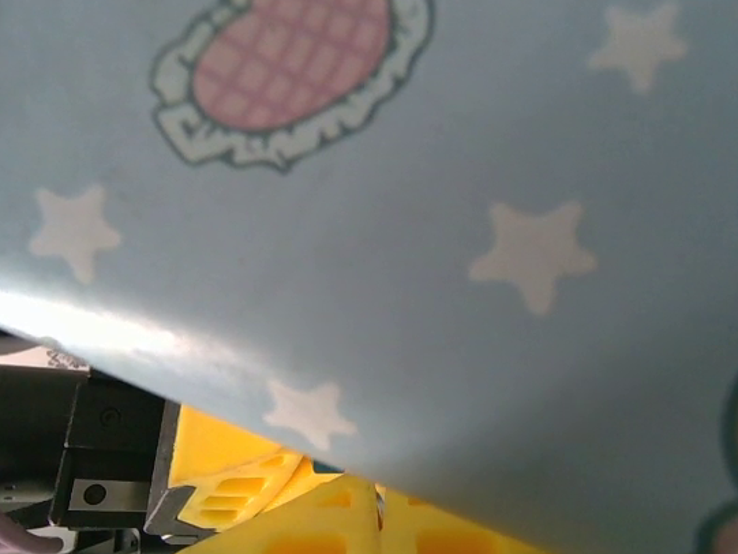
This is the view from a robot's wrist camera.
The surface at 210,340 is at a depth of 57 millimetres.
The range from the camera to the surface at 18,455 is 207 millimetres.
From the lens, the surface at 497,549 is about 66 millimetres away.
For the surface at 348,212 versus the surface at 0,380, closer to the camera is the surface at 348,212.
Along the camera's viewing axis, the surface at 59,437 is 213 millimetres out.
